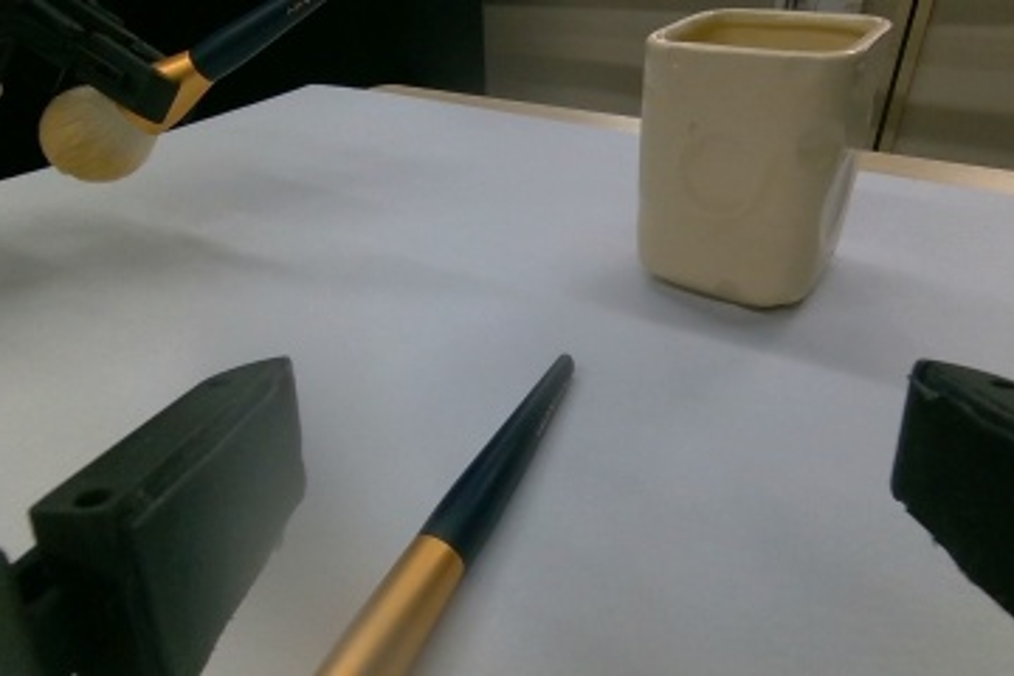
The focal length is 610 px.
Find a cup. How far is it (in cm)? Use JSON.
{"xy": [759, 74], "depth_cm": 21.7}
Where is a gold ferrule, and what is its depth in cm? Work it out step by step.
Pixel: (381, 643)
Edges: (369, 599), (424, 638)
Size in pixels = √((424 − 369)² + (638 − 599)²) = 67 px
True size ≈ 1.7 cm
Distance = focal length × true size / size in pixels = 610 × 1.7 / 67 = 15.5 cm
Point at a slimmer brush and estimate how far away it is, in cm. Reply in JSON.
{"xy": [94, 136], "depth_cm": 30.2}
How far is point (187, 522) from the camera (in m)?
0.06
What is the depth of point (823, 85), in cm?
21.0
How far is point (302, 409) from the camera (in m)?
0.24
